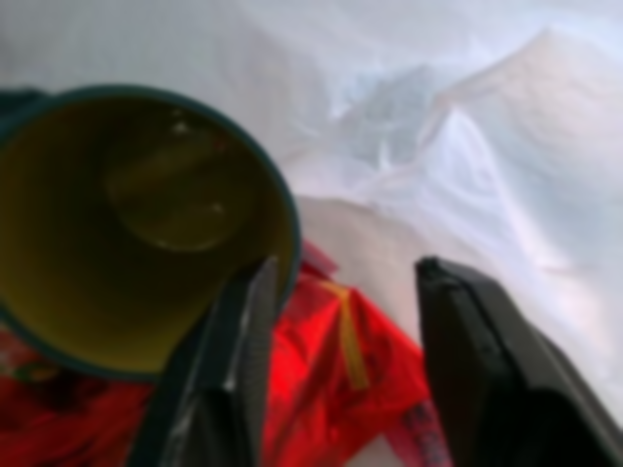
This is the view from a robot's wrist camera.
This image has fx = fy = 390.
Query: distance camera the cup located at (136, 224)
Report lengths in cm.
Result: Estimated at 18.1 cm.
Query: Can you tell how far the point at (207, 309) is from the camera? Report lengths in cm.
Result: It's about 7.2 cm away.
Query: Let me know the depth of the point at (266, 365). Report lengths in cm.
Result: Approximately 8.2 cm.
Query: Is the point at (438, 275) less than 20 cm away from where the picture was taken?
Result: yes
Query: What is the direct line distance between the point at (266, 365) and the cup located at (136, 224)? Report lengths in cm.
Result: About 12.6 cm, straight-line.
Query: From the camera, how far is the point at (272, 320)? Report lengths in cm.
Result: Roughly 8.8 cm from the viewpoint.
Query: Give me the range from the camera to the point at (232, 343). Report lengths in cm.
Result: Roughly 6.6 cm.
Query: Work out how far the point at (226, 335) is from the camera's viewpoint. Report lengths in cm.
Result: Somewhere near 6.7 cm.
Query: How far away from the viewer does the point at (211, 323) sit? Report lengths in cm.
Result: Maybe 6.9 cm.
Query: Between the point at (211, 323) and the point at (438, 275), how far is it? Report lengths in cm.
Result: Somewhere around 5.0 cm.
